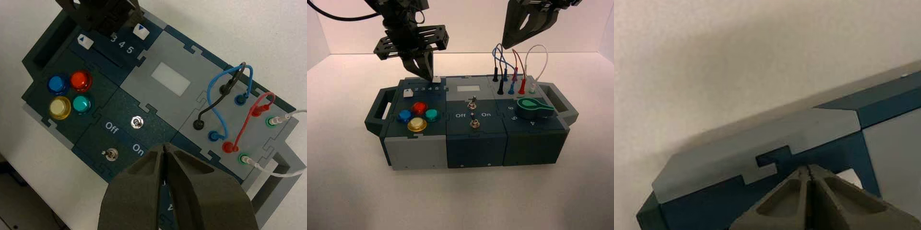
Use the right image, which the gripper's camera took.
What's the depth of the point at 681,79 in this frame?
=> 22.3 cm.
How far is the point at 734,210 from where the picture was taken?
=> 14.4 cm.
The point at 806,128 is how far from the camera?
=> 14.9 cm.
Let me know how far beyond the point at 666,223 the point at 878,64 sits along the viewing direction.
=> 10.7 cm.
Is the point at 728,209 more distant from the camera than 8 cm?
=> Yes.
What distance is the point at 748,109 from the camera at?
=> 23.1 cm.
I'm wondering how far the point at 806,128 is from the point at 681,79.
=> 11.2 cm.
